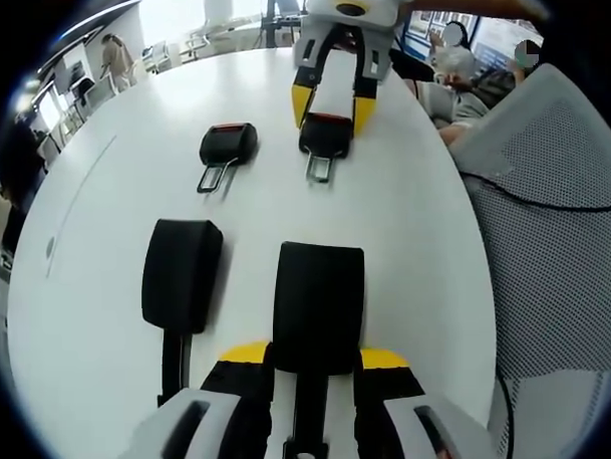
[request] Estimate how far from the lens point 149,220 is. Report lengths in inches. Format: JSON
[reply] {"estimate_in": 6.3}
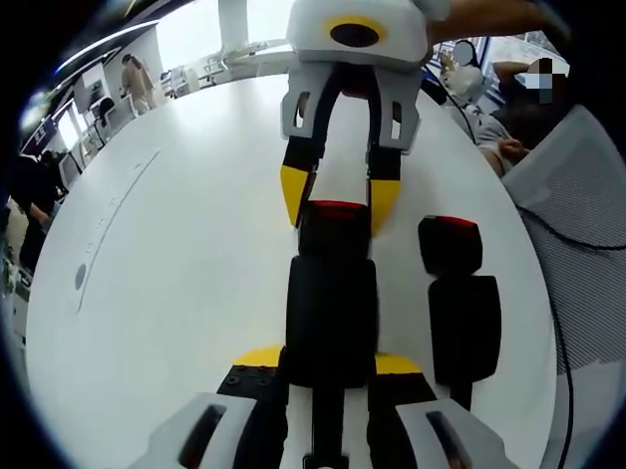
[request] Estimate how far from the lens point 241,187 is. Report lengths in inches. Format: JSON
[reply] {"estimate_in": 8.0}
